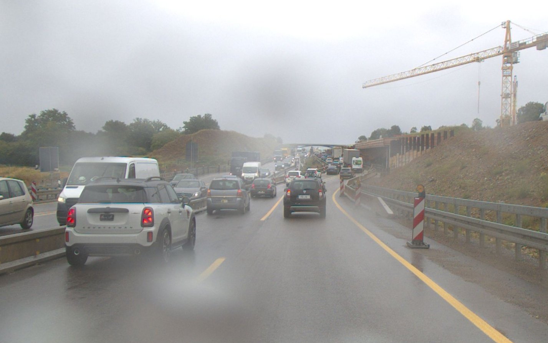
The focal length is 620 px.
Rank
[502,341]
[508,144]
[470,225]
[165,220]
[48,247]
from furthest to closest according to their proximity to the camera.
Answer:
[508,144] → [470,225] → [48,247] → [165,220] → [502,341]

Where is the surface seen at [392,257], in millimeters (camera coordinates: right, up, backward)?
(2948, -2028, -15274)

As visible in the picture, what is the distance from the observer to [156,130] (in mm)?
10725

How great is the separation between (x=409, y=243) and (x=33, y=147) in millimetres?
8959

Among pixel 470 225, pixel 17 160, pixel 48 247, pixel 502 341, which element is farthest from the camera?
pixel 470 225

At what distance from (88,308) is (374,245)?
24.1ft

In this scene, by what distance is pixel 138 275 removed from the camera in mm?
10600

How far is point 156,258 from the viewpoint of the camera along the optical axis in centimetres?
1071

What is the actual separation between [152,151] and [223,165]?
664 inches

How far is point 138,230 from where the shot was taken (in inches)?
420

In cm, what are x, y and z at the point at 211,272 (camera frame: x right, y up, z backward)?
(-108, -168, -1083)

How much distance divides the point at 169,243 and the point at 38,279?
7.14 ft

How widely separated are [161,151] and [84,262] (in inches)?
89.6

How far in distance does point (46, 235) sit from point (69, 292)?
100 cm

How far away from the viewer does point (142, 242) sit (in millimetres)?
10422

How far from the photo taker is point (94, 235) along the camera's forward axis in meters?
10.6

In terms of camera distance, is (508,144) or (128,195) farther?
(508,144)

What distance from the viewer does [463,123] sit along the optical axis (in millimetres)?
15017

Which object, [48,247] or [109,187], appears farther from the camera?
[48,247]

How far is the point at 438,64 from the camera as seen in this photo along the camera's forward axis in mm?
15029

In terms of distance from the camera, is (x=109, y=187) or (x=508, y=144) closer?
(x=109, y=187)

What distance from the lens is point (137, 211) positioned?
35.0 feet

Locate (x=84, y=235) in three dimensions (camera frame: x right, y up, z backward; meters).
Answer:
(-3.19, -1.04, -10.67)
